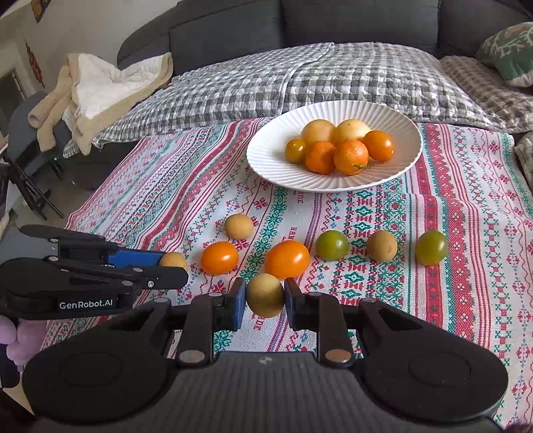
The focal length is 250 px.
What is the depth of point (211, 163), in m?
0.369
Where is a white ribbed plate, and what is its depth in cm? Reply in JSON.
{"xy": [265, 157], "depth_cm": 29.5}
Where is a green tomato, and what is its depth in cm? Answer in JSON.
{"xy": [432, 245], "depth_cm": 16.5}
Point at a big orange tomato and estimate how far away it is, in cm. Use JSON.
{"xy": [289, 257], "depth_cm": 19.7}
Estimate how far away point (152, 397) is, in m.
0.039
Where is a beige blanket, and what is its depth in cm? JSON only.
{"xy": [97, 94], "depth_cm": 90.0}
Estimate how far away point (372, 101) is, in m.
0.332
